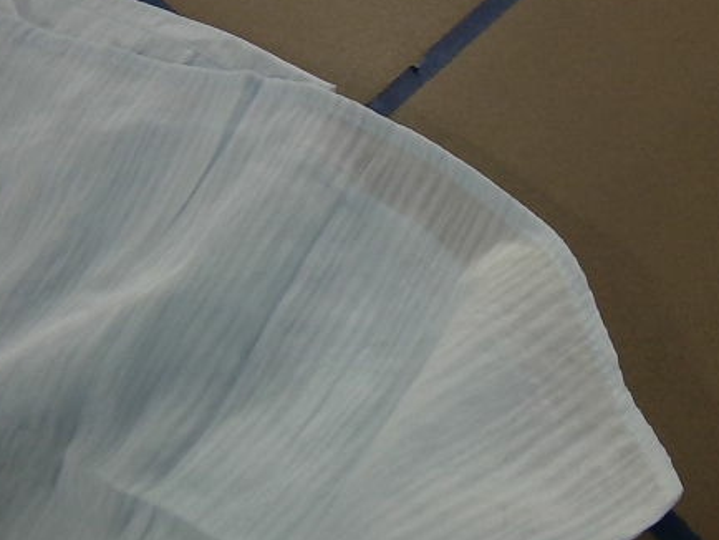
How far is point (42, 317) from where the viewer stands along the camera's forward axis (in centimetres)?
28.4

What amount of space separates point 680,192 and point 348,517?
0.480ft

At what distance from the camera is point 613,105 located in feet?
0.87

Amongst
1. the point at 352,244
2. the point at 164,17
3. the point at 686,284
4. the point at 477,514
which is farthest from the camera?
the point at 164,17

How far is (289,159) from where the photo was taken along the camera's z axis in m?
0.27

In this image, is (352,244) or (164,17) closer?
(352,244)

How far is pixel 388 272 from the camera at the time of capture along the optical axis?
0.836ft

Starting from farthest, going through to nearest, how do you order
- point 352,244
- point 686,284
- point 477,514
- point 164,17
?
point 164,17, point 352,244, point 686,284, point 477,514

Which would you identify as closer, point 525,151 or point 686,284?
point 686,284

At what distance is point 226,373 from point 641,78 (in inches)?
6.76

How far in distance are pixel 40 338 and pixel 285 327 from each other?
0.297ft

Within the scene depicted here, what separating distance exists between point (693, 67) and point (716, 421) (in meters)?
0.12

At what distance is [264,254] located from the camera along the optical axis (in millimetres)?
261

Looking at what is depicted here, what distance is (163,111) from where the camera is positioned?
0.30m

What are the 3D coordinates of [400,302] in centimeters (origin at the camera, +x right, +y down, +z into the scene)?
(1.3, 1.1, 25.1)

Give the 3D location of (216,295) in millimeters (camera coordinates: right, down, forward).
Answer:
(-48, 9, 258)

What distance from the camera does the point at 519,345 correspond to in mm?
220

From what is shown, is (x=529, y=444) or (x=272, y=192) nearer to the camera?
(x=529, y=444)

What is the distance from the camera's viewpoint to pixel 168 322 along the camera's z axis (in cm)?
25.7

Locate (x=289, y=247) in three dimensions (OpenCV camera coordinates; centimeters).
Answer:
(-2.4, -0.8, 26.2)

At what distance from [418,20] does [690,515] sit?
0.640 feet

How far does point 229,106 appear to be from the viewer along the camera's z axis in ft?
0.94

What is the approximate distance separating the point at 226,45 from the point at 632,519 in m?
0.23
